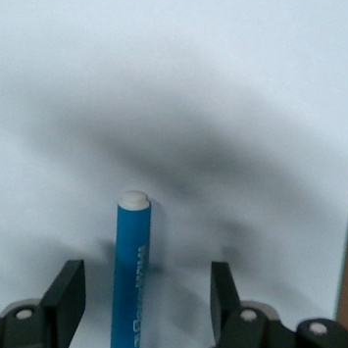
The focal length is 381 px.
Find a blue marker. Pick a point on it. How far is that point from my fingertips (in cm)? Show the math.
Where the fingertips would meet: at (150, 283), depth ~ 16.4 cm
Blue marker: at (129, 285), depth ~ 18.9 cm
Ahead = object depth - fingertip depth = 18.9 - 16.4 = 2.5 cm
Right of the fingertips ~ -1.2 cm
Down from the fingertips ~ 1.1 cm
Distance = sqrt(ahead**2 + right**2 + down**2) = sqrt(2.5**2 + (-1.2)**2 + 1.1**2) = 3.0 cm
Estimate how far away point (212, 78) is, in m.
0.182
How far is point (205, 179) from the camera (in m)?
0.190
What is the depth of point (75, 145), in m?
0.191
